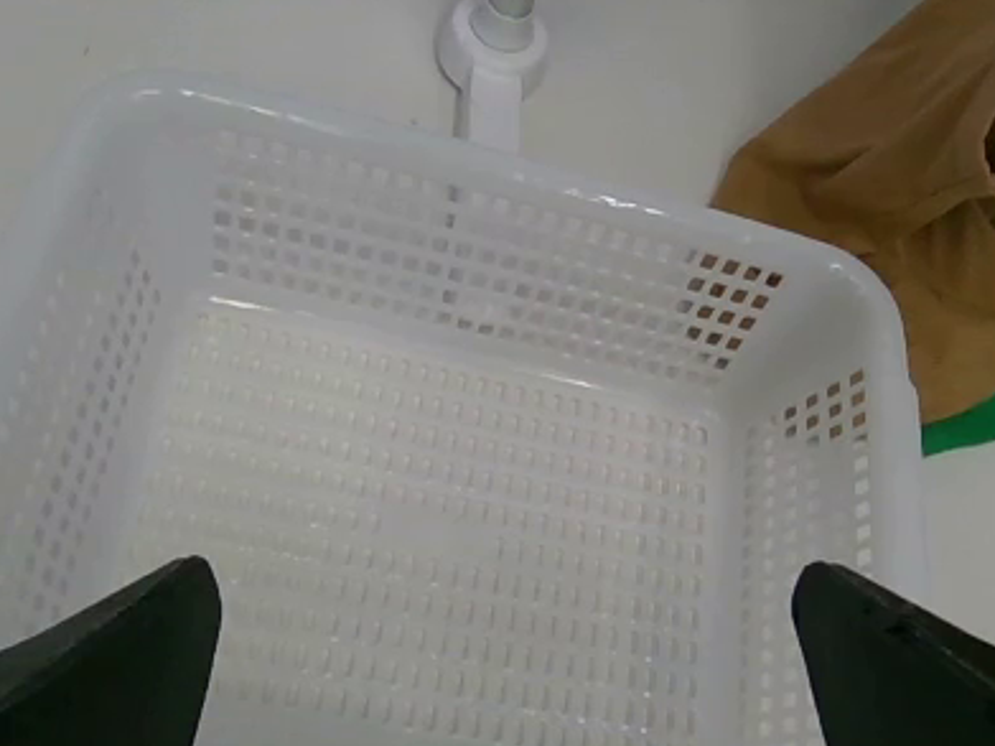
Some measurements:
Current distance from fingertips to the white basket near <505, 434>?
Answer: 0.328 m.
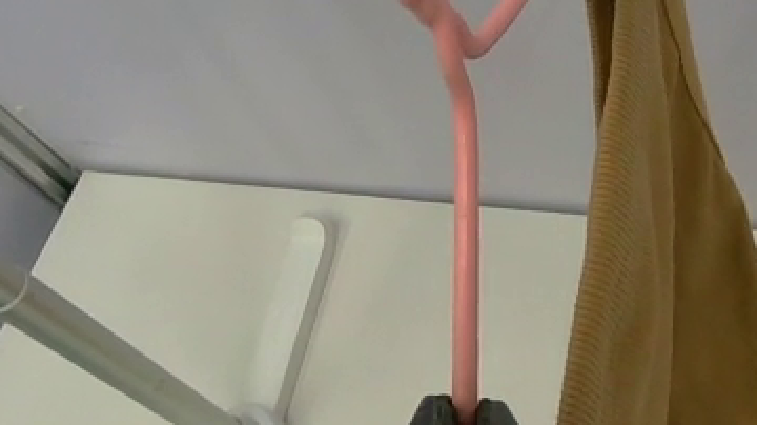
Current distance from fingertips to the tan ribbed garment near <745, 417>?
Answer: 0.220 m.
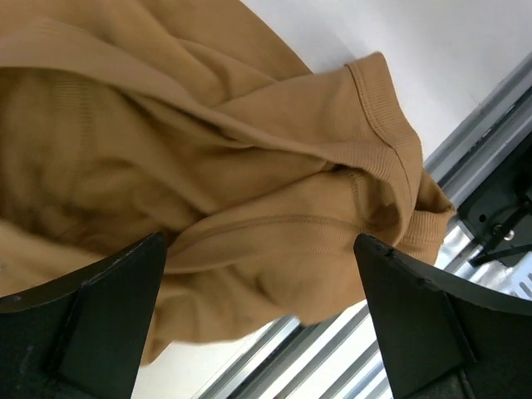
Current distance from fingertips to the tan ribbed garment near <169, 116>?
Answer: 0.090 m.
